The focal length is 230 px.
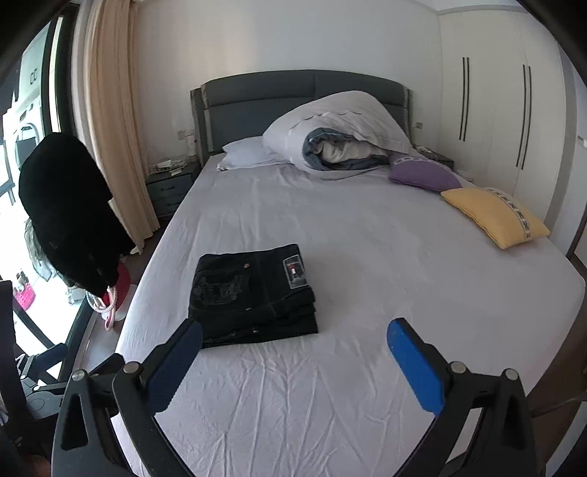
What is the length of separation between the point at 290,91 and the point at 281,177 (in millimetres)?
1086

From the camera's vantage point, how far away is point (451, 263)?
0.515m

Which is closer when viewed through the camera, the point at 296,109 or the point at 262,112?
the point at 296,109

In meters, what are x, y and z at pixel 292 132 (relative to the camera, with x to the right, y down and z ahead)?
(-0.004, -0.614, 1.031)

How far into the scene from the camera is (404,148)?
112.5 cm

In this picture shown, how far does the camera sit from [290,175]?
3.846ft

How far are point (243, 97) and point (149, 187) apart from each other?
1125 mm

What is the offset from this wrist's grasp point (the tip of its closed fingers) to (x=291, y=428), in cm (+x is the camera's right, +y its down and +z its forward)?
(-0.4, 22.2, 12.7)

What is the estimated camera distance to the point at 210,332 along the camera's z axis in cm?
37.3

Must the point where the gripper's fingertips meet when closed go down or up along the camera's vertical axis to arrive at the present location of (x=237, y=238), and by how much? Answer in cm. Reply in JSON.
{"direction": "up", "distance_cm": 8.0}

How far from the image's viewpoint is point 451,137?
195.0 centimetres

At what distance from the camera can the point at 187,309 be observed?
17.69 inches

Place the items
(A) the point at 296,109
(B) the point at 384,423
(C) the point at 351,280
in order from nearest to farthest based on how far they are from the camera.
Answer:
(B) the point at 384,423 → (C) the point at 351,280 → (A) the point at 296,109

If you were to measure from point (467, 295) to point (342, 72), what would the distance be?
204.4 centimetres

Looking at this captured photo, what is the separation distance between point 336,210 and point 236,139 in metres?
1.427

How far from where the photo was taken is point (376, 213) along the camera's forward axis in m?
0.762

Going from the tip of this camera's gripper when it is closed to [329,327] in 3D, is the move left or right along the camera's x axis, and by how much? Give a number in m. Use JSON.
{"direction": "right", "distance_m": 0.067}

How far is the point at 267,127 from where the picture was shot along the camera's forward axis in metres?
1.737

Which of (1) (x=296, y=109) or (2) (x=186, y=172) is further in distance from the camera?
(2) (x=186, y=172)

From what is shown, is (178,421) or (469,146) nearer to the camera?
(178,421)

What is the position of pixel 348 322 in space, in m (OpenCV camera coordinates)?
(0.107, 0.137, 0.415)

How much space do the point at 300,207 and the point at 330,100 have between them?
2.697ft

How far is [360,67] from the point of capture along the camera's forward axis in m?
1.527

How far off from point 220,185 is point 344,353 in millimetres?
1028

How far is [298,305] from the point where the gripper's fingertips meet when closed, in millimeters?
301

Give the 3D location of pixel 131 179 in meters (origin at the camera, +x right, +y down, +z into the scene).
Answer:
(-1.283, -0.573, 1.361)

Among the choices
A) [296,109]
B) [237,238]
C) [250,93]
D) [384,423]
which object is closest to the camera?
[384,423]
